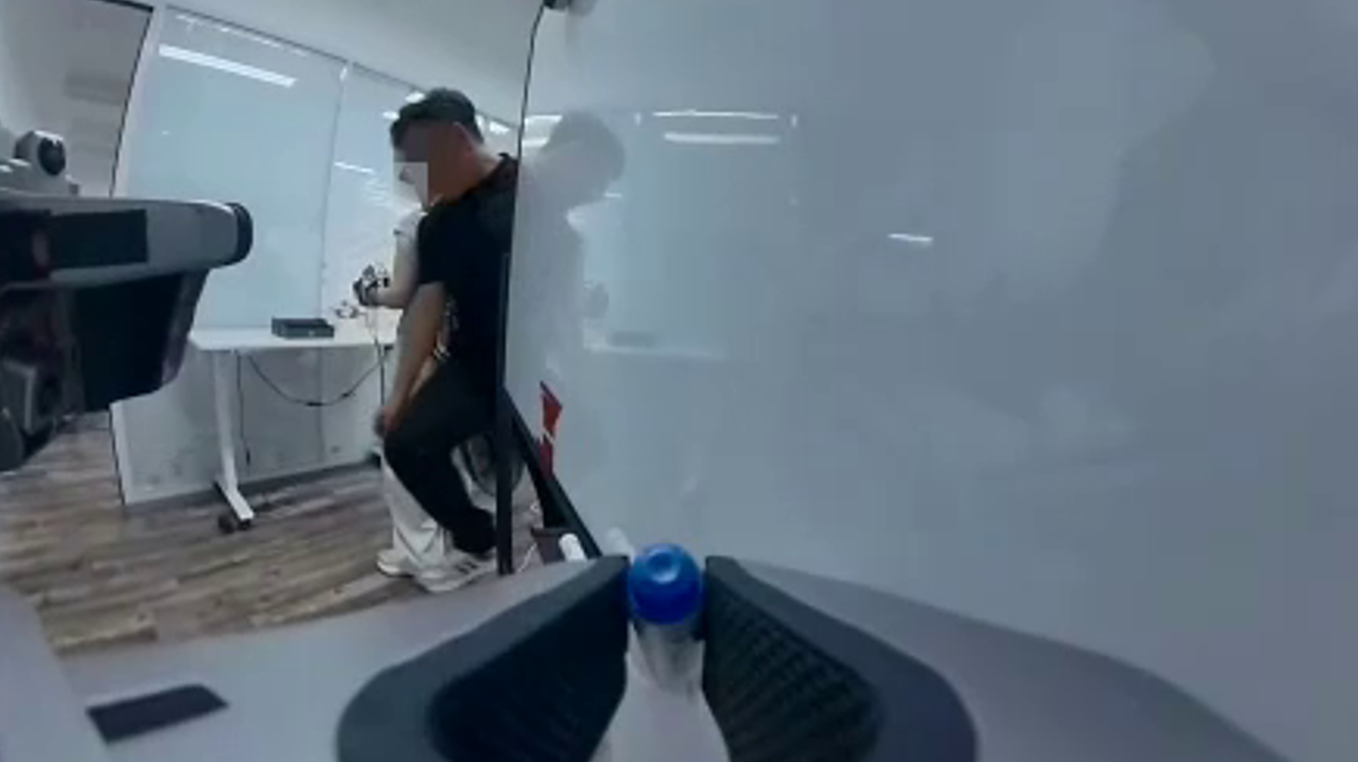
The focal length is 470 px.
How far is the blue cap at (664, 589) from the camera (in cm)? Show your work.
Actual size ≈ 1.4 cm
Edges: (664, 544), (664, 623)
Size in pixels = 623 - 544 = 79 px
Distance from the camera = focal length * actual size / size in pixels = 470 * 1.4 / 79 = 8.3 cm
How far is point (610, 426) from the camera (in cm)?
38.1
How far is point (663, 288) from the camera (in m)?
0.298
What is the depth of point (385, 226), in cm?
259.4
